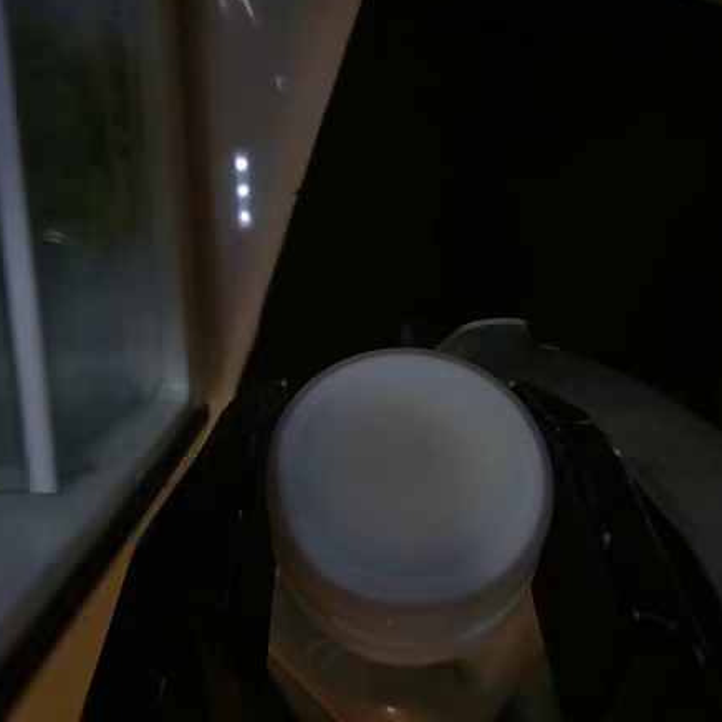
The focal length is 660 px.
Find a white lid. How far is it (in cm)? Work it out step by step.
Pixel: (411, 466)
Edges: (277, 494), (547, 460)
Span in the image = √((547 - 277)² + (494 - 460)²) = 272 px
True span ≈ 3.4 cm
Depth = focal length · true span / span in the image = 660 · 3.4 / 272 = 8.2 cm
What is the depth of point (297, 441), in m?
0.081
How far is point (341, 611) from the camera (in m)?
0.078
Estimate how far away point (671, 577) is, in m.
0.065
